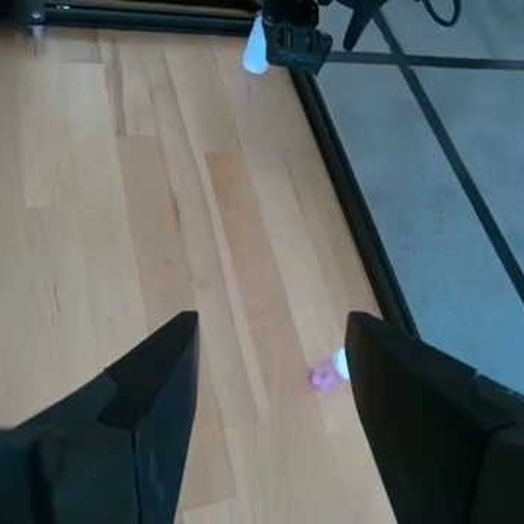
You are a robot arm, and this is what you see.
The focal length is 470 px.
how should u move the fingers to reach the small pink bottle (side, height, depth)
right by 88 mm, down by 198 mm and forward by 272 mm
